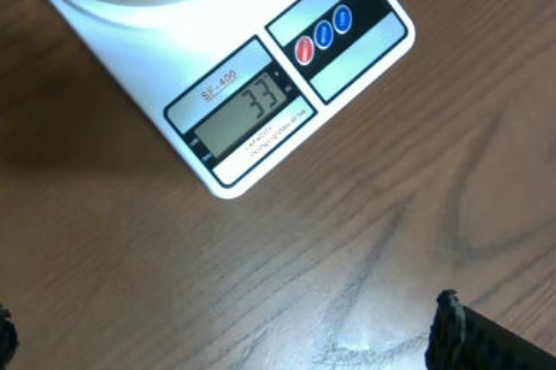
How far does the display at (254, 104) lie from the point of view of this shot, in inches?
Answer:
9.9 inches, roughly.
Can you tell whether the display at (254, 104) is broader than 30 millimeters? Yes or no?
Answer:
No
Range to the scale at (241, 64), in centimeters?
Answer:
Close to 25.1 centimeters.
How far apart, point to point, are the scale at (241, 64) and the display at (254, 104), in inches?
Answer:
Estimated: 0.9 inches.
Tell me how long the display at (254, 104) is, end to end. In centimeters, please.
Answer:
Roughly 5.1 centimeters.
